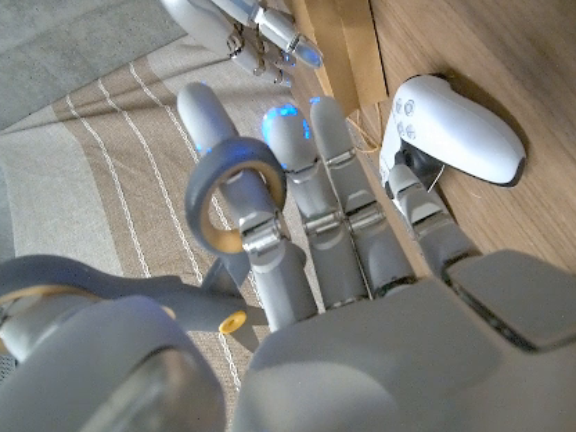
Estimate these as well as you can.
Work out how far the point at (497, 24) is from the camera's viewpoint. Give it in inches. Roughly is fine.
7 inches
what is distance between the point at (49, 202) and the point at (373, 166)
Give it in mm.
869 millimetres
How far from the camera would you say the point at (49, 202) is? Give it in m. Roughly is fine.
0.87 metres
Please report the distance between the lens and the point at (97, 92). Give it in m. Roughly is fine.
0.98 metres
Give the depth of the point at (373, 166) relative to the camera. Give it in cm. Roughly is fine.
49 centimetres
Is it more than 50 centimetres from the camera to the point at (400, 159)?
no
